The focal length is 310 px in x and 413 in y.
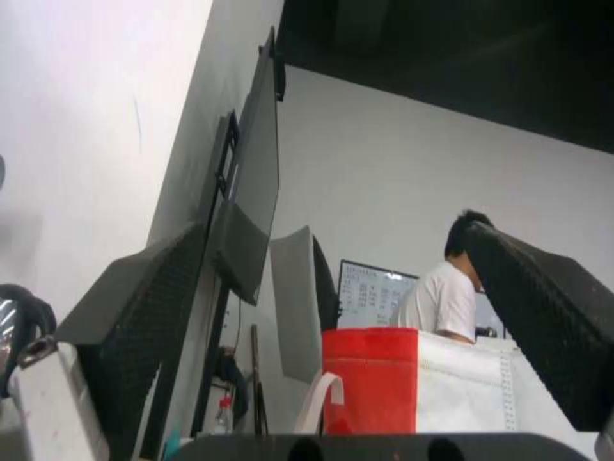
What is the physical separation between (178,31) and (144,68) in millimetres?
145

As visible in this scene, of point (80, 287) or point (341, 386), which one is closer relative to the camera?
point (341, 386)

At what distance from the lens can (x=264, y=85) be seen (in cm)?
99.4

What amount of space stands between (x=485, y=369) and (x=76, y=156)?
1081mm

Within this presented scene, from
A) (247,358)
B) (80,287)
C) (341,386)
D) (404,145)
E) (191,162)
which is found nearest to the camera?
(341,386)

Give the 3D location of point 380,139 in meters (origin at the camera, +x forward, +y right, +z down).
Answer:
(3.357, 0.774, -0.731)

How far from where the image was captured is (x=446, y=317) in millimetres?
1123

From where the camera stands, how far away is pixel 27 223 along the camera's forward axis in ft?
2.829

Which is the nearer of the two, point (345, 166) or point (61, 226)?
point (61, 226)

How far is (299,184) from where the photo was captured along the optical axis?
125.44 inches

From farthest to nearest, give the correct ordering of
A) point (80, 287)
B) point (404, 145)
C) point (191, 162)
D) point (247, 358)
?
1. point (404, 145)
2. point (247, 358)
3. point (191, 162)
4. point (80, 287)

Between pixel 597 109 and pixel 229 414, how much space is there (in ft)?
14.368

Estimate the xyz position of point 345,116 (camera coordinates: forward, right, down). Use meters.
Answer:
(3.409, 0.408, -0.931)

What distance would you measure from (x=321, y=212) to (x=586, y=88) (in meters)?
3.029

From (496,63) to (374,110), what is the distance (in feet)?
4.548

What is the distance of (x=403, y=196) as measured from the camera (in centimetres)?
320.0

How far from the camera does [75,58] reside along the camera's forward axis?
97.3cm

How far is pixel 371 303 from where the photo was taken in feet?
8.794

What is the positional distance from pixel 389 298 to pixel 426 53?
2199 millimetres

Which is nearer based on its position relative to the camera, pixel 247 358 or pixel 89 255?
pixel 89 255

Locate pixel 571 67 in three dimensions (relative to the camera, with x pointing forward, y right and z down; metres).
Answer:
(3.258, 2.773, -1.281)

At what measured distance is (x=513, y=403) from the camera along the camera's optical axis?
12.11 inches

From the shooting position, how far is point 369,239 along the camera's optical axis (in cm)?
306.6
